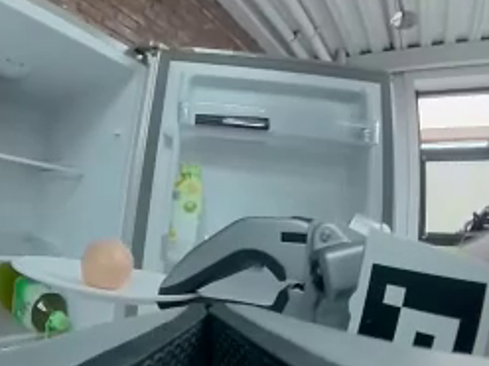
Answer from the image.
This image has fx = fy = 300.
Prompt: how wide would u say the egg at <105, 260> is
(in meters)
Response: 0.038 metres

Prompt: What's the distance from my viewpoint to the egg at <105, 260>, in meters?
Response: 0.205 metres

